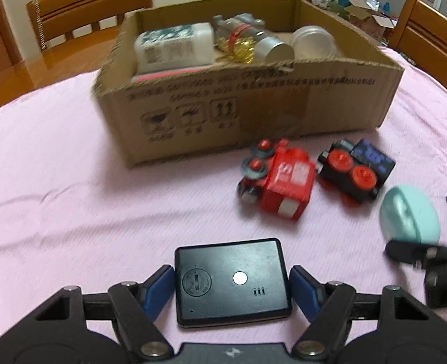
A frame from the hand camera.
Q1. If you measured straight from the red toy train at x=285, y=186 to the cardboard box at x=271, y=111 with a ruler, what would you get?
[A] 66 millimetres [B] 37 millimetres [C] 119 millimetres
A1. A

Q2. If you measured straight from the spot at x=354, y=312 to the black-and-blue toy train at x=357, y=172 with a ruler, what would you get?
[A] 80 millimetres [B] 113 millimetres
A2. B

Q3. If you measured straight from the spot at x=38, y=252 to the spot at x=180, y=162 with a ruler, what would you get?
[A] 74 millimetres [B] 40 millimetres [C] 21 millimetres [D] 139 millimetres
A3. D

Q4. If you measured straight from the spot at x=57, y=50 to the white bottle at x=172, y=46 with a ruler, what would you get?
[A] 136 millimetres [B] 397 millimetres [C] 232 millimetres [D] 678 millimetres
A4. B

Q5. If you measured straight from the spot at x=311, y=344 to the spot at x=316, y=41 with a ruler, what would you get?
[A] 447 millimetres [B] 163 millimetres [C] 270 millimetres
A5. C

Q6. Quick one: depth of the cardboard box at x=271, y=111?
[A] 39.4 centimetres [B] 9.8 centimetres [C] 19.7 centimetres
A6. C

